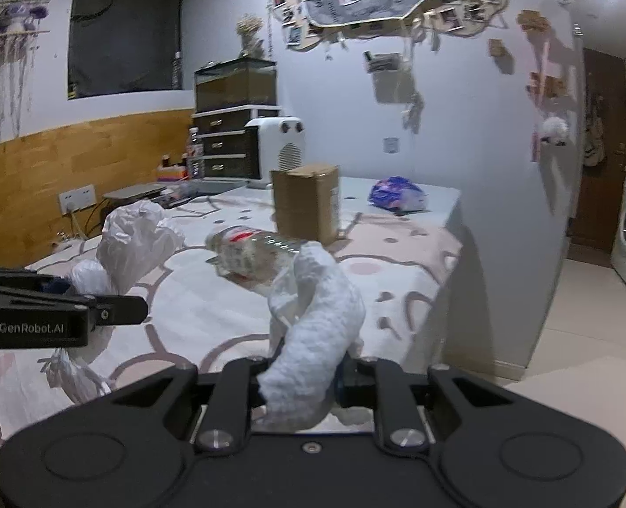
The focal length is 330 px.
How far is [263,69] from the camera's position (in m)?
1.171

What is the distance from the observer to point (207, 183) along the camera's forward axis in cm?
124.6

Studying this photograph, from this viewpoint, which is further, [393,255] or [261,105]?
[261,105]

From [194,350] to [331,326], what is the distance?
24.3 cm

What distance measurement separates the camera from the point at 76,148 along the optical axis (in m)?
1.043

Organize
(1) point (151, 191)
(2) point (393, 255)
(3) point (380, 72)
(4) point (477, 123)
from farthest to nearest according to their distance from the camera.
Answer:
(1) point (151, 191)
(3) point (380, 72)
(4) point (477, 123)
(2) point (393, 255)

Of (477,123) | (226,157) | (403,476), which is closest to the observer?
(403,476)

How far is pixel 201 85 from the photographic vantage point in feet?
4.022

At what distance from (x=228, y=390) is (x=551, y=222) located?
1196mm

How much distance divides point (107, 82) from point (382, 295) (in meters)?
1.526

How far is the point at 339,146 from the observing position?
1.240 metres

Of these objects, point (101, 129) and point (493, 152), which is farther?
point (101, 129)

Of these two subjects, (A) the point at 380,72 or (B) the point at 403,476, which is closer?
(B) the point at 403,476

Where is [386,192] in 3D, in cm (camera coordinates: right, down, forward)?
(17.7, -14.8, 76.7)

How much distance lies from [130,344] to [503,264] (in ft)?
3.837

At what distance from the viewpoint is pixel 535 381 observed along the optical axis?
111.2cm

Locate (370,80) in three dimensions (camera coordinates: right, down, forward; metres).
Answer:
(0.209, -0.643, 1.078)

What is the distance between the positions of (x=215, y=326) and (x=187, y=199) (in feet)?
3.155

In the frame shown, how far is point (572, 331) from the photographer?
1.367m

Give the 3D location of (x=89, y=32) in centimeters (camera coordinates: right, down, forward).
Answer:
(-101.1, -101.9, 95.9)

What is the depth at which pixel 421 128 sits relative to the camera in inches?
41.46

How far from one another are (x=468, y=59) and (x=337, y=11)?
52.5cm

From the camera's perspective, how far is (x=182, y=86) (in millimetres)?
1512
